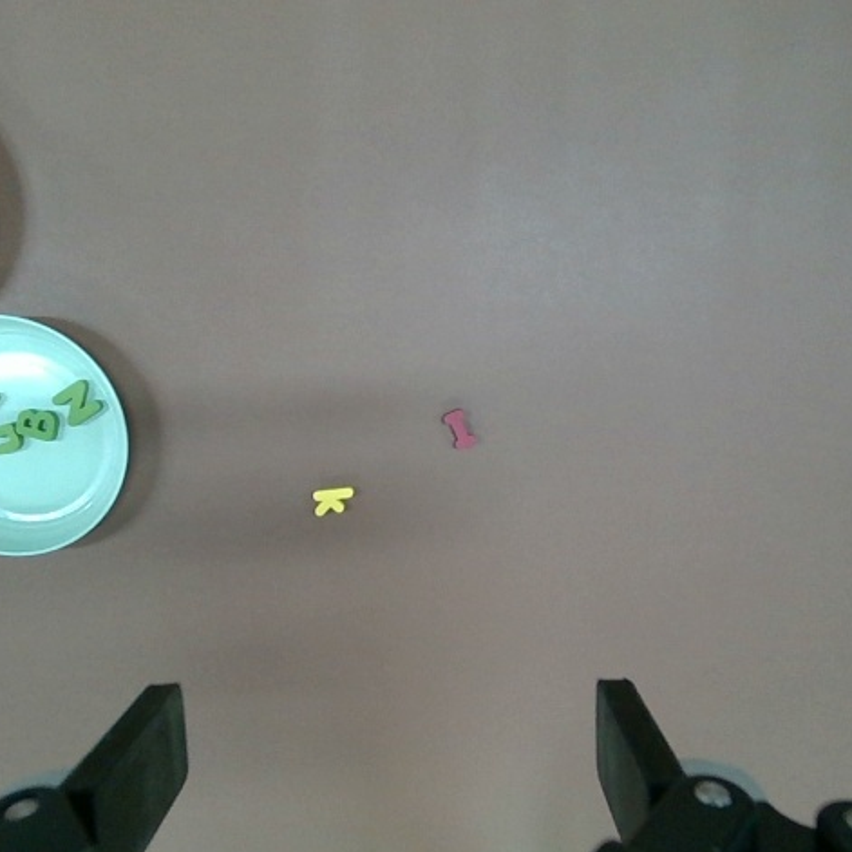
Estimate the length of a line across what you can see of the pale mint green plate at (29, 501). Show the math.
True size ≈ 20.0 cm
Edge pixels: (5, 317), (5, 554)
Apparent size = 554 − 317 = 237 px
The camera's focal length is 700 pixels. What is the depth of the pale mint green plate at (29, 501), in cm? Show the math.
Distance from the camera = focal length × true size ÷ apparent size = 700 × 20.0 ÷ 237 = 59.1 cm
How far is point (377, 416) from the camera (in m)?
0.59
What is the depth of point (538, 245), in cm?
56.7
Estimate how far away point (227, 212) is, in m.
0.56
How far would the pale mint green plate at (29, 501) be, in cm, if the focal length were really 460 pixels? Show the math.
Distance from the camera = focal length × true size ÷ apparent size = 460 × 20.0 ÷ 237 = 38.8 cm
